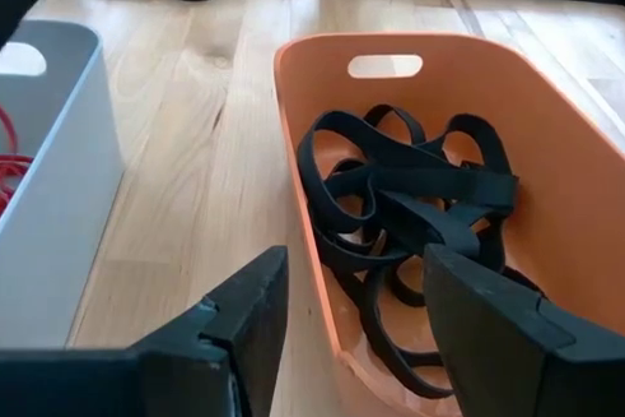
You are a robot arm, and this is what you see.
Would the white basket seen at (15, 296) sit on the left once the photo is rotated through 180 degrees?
no
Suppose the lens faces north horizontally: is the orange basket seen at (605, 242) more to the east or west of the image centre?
east
